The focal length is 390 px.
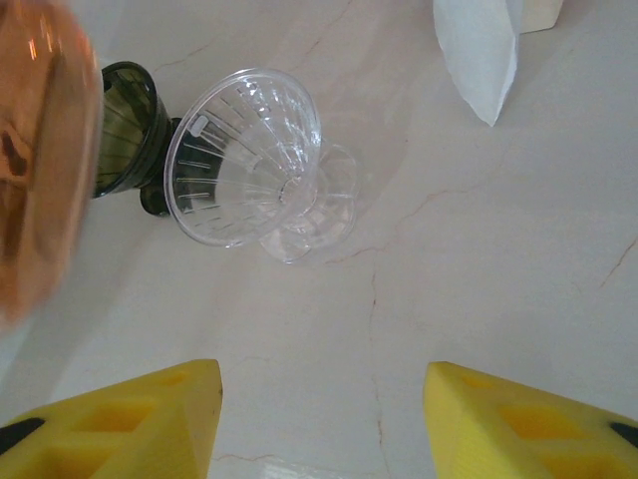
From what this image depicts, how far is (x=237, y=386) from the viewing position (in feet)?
0.922

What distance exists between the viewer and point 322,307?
10.44 inches

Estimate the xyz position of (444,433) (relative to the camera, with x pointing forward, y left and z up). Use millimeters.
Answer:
(81, -27, -41)

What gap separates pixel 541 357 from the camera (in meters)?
0.204

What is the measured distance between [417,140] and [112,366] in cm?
31.4

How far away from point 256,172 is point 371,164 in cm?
8.2

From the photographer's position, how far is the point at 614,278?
0.647ft

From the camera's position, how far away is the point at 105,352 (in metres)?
0.348

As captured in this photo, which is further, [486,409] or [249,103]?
[249,103]

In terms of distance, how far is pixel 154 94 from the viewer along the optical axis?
264 mm

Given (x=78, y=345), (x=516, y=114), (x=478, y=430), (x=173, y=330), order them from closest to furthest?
(x=478, y=430) < (x=516, y=114) < (x=173, y=330) < (x=78, y=345)

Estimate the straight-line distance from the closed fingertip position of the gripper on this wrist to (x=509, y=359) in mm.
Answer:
159

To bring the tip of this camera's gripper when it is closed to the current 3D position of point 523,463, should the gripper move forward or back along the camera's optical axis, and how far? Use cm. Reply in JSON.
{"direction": "back", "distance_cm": 4.0}

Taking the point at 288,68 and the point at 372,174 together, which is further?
the point at 288,68

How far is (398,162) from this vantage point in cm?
26.3

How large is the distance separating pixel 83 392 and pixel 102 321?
0.211 feet

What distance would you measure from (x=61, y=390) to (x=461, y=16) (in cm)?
43.6

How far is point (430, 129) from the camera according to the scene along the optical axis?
0.845ft

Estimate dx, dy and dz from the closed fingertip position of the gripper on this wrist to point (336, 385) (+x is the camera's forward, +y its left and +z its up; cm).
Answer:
(15.6, -1.1, -6.0)

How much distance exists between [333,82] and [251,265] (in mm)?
154

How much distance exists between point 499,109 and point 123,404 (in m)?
0.238

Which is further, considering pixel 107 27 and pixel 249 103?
pixel 107 27

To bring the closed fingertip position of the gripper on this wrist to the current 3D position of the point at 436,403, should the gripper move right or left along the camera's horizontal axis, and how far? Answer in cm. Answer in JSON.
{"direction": "right", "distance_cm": 2.5}

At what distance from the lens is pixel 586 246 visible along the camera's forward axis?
0.206 meters

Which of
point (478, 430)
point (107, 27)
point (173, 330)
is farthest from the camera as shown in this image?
point (107, 27)

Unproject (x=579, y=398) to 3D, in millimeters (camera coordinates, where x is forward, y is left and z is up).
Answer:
(194, -131, -79)

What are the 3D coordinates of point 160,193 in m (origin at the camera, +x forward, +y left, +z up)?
(0.338, 0.135, 0.040)
